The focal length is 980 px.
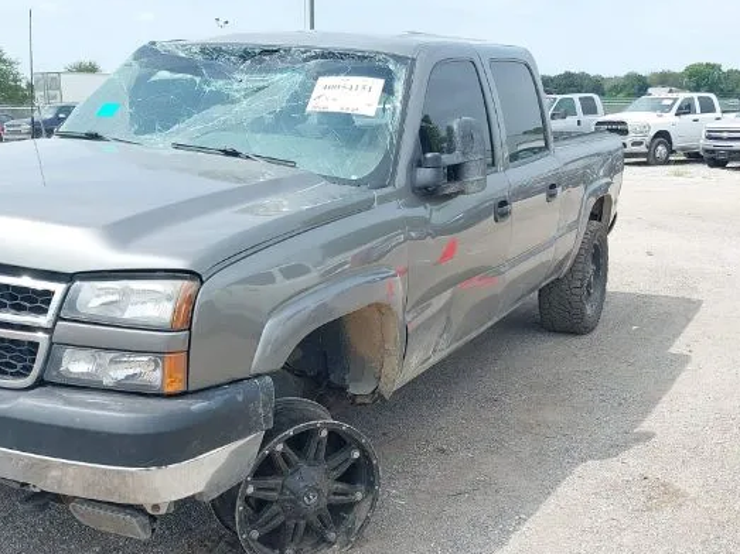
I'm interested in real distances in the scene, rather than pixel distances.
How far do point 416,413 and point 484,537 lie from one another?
4.90 feet

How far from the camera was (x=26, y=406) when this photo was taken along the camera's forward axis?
2825 mm

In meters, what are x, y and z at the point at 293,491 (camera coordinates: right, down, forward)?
(-0.28, 0.78, 3.50)

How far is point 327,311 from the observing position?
3.37 m

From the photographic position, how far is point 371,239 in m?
3.69

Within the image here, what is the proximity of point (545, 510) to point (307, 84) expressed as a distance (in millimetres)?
2111

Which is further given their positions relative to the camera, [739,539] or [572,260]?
[572,260]

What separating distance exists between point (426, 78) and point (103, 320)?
213 cm

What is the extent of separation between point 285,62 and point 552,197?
6.40ft

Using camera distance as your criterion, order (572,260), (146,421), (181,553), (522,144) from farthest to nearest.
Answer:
(572,260)
(522,144)
(181,553)
(146,421)

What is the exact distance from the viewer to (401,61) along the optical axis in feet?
14.4

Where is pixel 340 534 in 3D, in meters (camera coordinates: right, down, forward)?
(-0.11, 0.99, 3.70)

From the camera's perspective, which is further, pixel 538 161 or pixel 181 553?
pixel 538 161

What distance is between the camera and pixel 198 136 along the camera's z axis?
421 cm

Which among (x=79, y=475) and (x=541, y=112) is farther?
(x=541, y=112)

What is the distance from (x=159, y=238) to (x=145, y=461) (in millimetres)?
669

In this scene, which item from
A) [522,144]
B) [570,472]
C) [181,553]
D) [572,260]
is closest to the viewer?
[181,553]

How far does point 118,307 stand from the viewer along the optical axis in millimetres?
2834

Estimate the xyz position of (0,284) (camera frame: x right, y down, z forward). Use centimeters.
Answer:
(-110, 2, 289)

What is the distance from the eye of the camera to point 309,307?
3266 mm

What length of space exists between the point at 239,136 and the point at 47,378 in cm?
160

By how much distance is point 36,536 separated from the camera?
150 inches

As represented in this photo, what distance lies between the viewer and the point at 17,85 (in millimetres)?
72827
